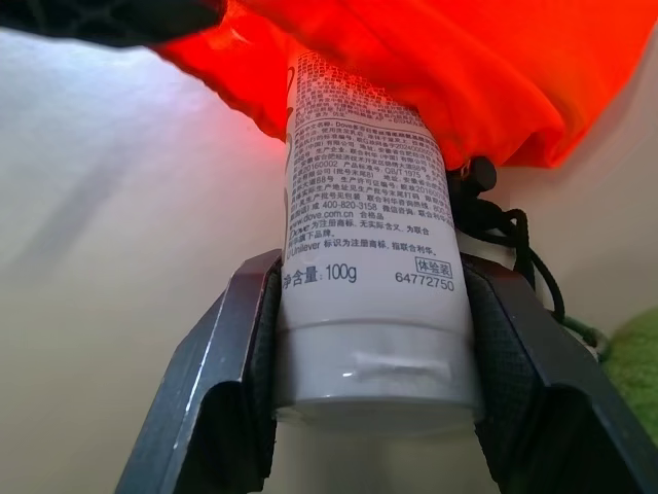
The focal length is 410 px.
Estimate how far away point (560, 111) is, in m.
0.12
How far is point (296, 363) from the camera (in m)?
0.07
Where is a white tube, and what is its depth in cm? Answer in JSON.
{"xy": [375, 355], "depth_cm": 6.5}
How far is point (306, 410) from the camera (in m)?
0.07
